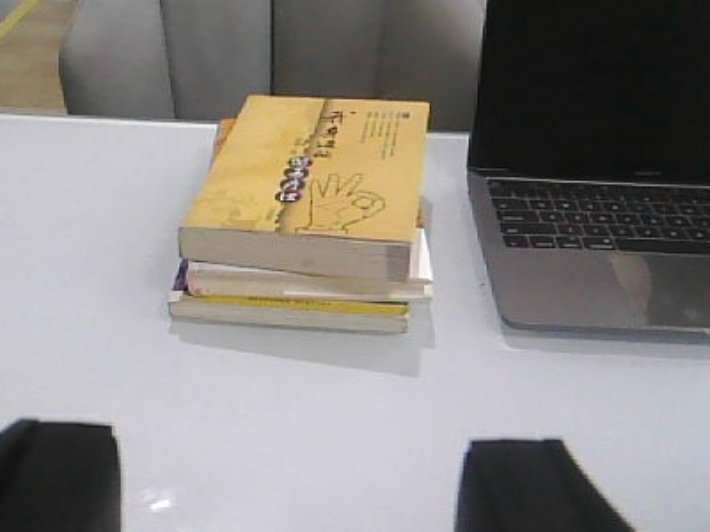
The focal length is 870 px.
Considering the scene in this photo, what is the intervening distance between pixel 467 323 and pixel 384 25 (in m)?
0.57

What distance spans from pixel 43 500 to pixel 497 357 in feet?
1.54

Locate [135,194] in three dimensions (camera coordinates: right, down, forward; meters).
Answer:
(-0.175, -0.057, 0.686)

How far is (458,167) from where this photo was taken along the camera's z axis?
75.9 cm

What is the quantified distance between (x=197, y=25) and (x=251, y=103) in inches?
14.61

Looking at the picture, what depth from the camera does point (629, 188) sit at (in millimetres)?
723

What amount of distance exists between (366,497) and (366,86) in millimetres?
716

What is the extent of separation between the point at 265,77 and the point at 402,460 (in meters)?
0.70

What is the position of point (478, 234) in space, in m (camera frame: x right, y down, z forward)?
(0.091, -0.023, 0.653)

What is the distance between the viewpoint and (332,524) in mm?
427

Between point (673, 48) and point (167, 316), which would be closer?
point (167, 316)

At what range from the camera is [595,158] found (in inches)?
28.86

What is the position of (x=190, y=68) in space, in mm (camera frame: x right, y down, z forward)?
(-195, -235, 1031)

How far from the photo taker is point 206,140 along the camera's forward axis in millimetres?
773

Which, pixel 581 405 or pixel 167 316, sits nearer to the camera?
pixel 581 405

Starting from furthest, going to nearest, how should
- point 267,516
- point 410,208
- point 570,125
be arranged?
point 570,125 > point 410,208 > point 267,516

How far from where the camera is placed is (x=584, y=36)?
0.69 metres

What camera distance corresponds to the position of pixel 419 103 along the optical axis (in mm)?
695

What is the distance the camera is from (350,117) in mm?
670

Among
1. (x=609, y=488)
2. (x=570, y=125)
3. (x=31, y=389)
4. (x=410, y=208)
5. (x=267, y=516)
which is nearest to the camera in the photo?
(x=267, y=516)

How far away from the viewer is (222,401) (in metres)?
0.49

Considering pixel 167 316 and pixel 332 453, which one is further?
pixel 167 316

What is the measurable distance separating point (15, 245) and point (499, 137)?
38.9 cm
